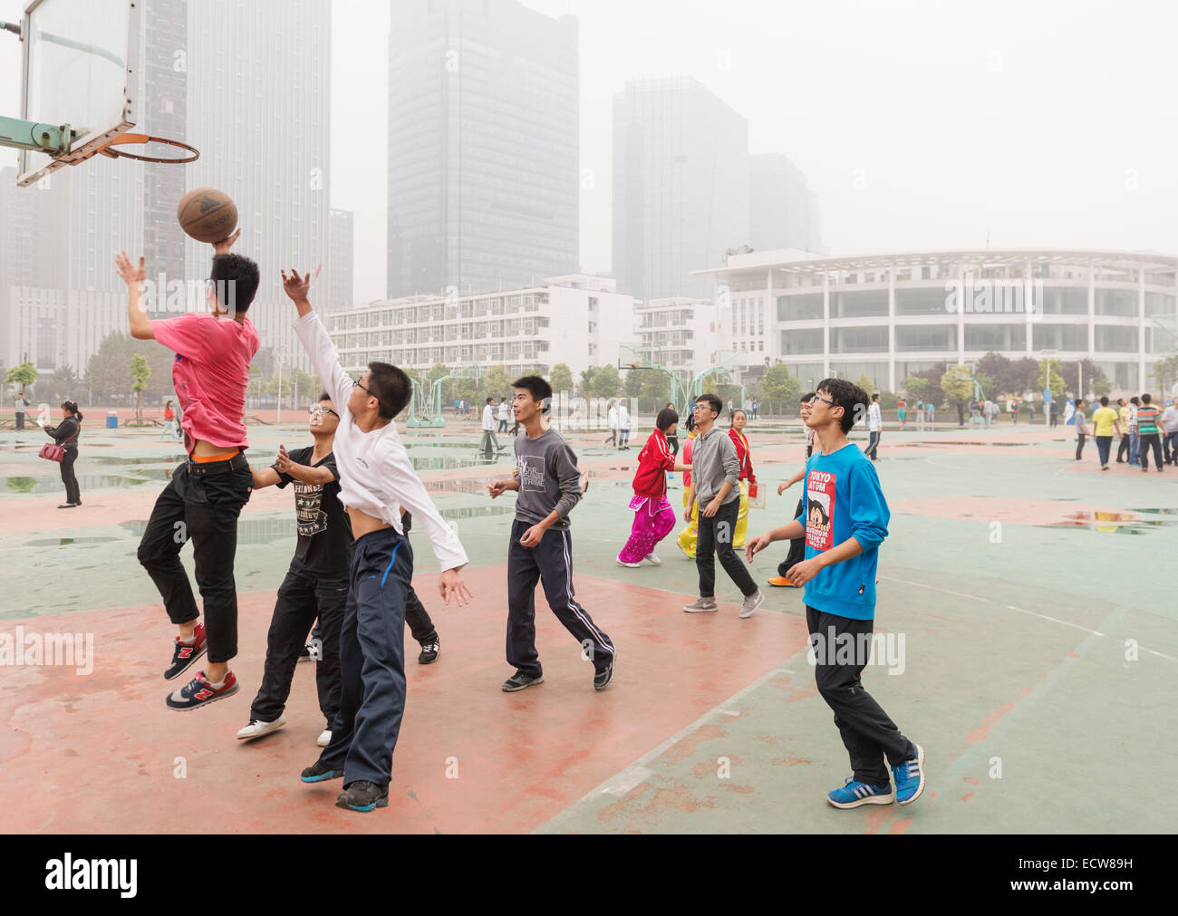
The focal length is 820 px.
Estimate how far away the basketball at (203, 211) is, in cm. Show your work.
Endpoints: (176, 214), (238, 214)
Physical span ≈ 32.0 cm
Apparent span = 238 - 176 = 62 px
Depth = focal length · physical span / apparent span = 820 · 32.0 / 62 = 423.2 cm
